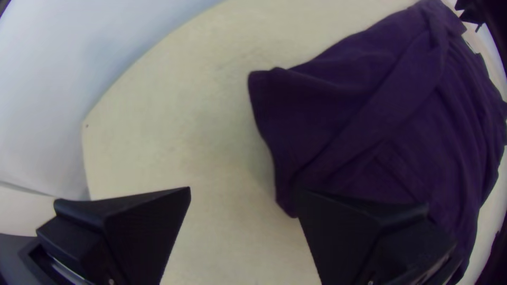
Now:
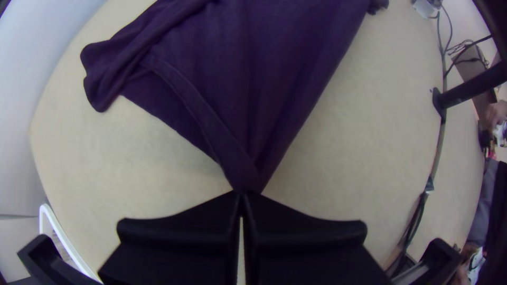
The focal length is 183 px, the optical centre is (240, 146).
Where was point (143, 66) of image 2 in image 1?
[389, 189]
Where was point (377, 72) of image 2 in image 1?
out of view
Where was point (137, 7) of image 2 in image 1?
[338, 32]
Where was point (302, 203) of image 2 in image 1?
out of view
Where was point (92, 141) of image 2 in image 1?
[257, 257]
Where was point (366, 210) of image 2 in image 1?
out of view
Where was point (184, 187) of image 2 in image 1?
out of view
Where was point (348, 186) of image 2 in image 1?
out of view
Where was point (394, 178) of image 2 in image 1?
out of view
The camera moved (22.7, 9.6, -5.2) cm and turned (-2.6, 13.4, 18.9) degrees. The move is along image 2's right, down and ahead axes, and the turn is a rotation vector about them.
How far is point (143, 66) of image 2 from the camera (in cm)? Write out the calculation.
Same point in image 1: (389, 189)
Lens distortion: too large to triangulate
Estimated depth ~ 19.5 cm
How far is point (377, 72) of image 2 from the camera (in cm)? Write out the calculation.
Same point in image 1: out of view, so can't triangulate
Estimated depth ~ 18.1 cm
